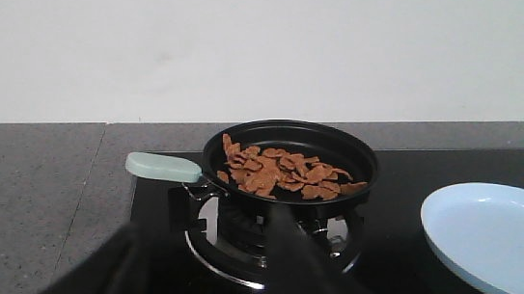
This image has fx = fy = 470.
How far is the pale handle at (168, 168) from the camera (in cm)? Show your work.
Actual size ~ 6.5 cm
Edges: (125, 163), (201, 172)
Apparent size = sqrt((201 - 125)**2 + (172 - 163)**2) = 77 px
Depth = focal length * actual size / apparent size = 470 * 6.5 / 77 = 39.7 cm
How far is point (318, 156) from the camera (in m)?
0.503
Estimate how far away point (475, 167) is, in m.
0.614
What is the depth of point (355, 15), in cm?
65.9
